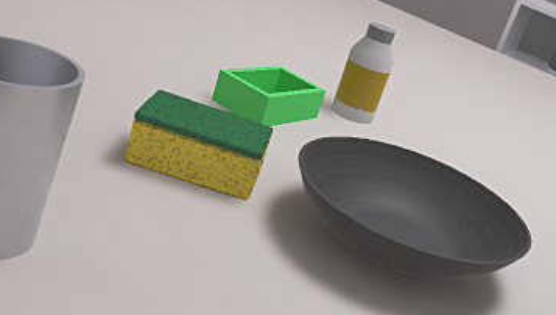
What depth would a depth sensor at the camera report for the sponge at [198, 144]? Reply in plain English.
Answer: About 52.6 cm.
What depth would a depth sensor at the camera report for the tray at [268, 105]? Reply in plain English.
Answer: About 67.8 cm.
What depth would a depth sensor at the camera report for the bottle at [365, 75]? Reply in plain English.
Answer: About 76.8 cm.
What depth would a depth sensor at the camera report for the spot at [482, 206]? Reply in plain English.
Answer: About 57.9 cm.
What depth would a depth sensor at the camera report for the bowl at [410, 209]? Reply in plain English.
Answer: About 59.4 cm.
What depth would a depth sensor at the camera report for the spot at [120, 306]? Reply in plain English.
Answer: About 38.6 cm.
